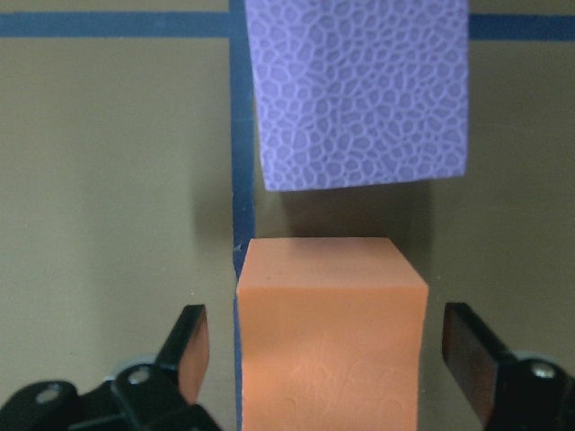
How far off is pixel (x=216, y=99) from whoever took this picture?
6.9 in.
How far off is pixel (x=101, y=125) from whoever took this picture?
7.0 in.
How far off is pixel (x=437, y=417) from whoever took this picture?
8.3 in.
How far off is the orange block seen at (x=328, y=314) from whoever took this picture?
5.3 in.
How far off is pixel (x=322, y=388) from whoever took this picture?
5.5 in.
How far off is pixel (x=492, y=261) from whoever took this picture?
7.5 in.
